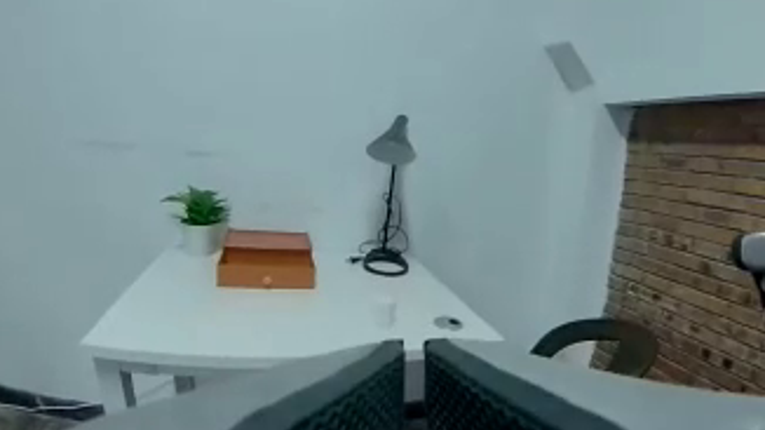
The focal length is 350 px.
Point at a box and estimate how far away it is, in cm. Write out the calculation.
Position in the image: (254, 257)
Edge pixels: (219, 259), (313, 259)
Apparent span = 313 − 219 = 94 px
Real span ≈ 26.3 cm
Depth = focal length × real span / apparent span = 350 × 26.3 / 94 = 97.9 cm
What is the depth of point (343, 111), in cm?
117.2
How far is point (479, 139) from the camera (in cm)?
136.0
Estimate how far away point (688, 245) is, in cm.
110.8
